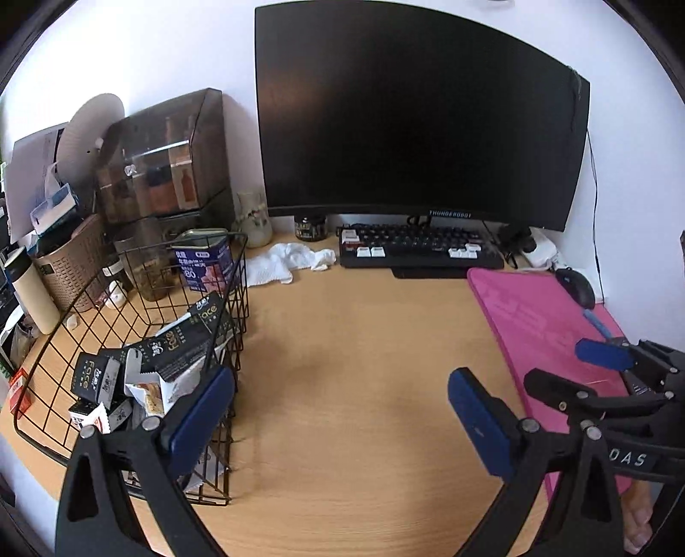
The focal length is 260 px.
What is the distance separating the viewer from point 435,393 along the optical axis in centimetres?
22.2

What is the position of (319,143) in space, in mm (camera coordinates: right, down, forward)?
(-23, -173, 274)

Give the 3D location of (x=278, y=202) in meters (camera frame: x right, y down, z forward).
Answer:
(-0.079, -0.113, 0.318)

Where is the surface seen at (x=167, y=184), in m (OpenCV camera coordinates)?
(-0.248, -0.153, 0.296)

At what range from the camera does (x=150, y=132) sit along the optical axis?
11.10 inches

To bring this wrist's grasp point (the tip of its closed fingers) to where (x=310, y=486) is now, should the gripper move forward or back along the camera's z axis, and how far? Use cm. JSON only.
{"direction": "forward", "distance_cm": 3.2}

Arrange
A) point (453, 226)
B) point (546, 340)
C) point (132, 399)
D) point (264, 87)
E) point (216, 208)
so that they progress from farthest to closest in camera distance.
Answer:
1. point (453, 226)
2. point (216, 208)
3. point (546, 340)
4. point (264, 87)
5. point (132, 399)

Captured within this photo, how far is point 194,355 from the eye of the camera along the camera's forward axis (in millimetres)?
177

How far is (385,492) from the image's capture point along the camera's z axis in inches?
6.19

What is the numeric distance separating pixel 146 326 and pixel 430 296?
0.39 metres

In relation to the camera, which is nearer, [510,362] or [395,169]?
[510,362]

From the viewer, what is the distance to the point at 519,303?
0.32 metres

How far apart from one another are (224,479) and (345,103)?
387mm

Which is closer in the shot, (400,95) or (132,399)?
(132,399)

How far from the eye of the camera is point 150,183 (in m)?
0.29

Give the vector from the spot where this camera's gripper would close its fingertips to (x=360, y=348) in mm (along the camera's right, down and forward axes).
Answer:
(22, 25, 136)

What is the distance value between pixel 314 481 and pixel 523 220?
430 mm

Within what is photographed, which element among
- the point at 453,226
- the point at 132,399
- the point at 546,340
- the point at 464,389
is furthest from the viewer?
the point at 453,226

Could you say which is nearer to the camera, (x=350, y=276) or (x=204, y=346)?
(x=204, y=346)

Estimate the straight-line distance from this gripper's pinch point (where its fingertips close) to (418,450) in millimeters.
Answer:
126

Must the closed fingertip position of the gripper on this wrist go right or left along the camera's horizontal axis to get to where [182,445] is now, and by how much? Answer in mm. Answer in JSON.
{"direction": "left", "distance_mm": 44}

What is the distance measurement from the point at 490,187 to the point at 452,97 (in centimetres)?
13.3

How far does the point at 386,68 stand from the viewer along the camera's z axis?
0.708ft

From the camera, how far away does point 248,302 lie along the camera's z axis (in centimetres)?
32.4

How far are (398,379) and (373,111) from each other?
29.0 cm

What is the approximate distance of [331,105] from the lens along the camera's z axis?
246 millimetres

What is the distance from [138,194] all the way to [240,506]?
42.3cm
